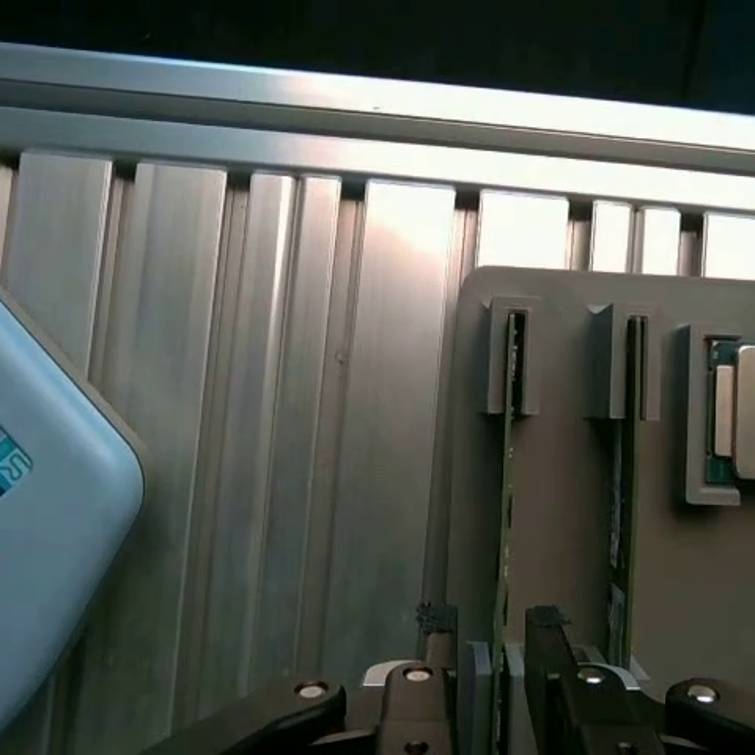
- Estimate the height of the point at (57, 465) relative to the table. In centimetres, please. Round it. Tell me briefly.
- Its height is 4 cm.
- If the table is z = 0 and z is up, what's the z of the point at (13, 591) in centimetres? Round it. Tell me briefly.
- It's 4 cm up.
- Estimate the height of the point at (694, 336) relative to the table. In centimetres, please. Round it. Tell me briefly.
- It's 2 cm up.
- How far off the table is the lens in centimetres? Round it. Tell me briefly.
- It's 21 cm up.
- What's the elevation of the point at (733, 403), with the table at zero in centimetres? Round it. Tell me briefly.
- It's 2 cm up.
